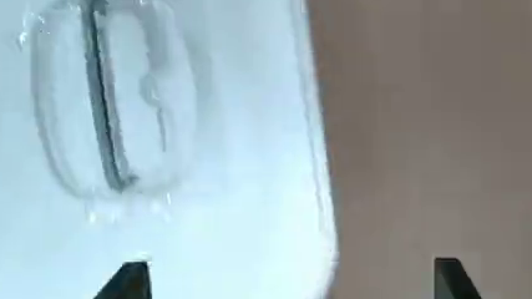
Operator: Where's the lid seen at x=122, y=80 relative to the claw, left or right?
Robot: left
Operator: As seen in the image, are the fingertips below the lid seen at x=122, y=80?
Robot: yes
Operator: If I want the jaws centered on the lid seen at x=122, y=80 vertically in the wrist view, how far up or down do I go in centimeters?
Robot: up 4.8 cm
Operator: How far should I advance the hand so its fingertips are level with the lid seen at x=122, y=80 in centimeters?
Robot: 13.4 cm
